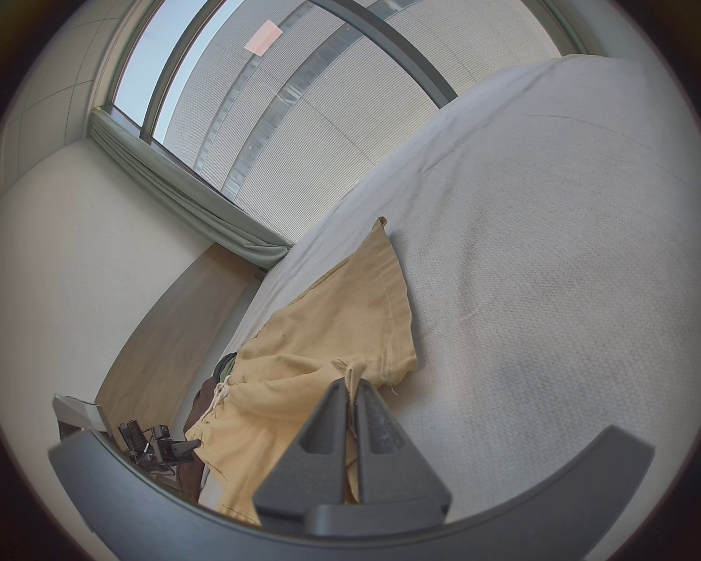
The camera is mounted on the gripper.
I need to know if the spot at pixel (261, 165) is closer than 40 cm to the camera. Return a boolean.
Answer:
False
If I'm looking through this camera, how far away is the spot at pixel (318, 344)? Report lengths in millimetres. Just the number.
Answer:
198
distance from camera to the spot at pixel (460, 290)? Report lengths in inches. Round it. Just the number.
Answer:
5
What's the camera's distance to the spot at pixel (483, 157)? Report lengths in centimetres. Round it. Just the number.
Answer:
19
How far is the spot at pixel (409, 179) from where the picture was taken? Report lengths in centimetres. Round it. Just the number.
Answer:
35
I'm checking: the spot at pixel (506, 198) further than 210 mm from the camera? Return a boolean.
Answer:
False
